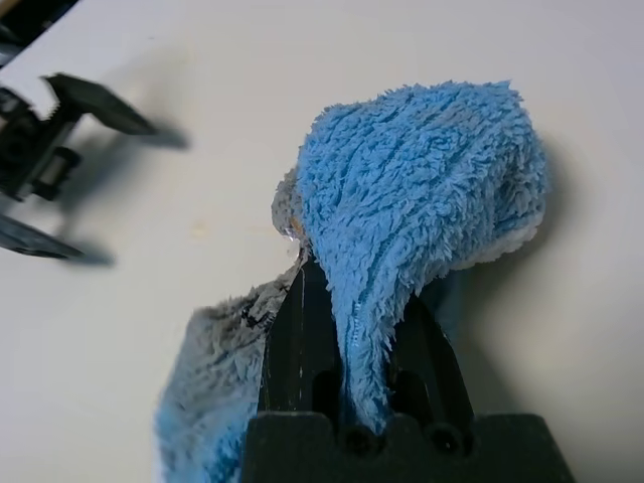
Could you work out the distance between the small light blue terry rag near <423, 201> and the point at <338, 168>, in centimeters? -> About 2.3 centimeters apart.
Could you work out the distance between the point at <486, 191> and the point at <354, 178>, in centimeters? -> About 3.2 centimeters apart.
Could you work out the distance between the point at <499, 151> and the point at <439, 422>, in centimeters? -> About 6.6 centimeters apart.
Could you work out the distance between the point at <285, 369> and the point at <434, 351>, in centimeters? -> About 3.1 centimeters apart.
